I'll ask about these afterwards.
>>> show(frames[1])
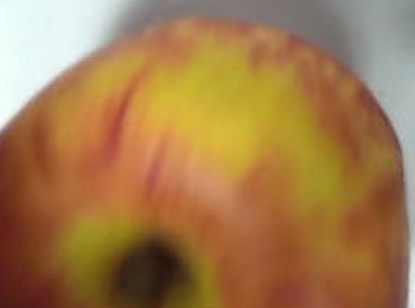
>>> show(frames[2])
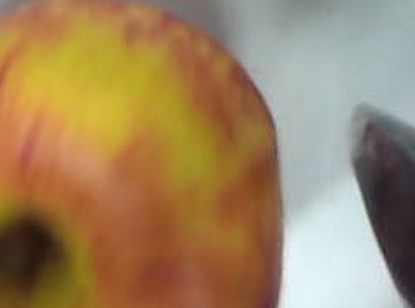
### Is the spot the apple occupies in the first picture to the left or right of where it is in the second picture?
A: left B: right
B

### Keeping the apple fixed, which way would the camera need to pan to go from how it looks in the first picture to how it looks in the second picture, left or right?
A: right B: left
A

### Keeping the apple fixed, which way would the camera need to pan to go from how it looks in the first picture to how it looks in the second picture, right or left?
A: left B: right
B

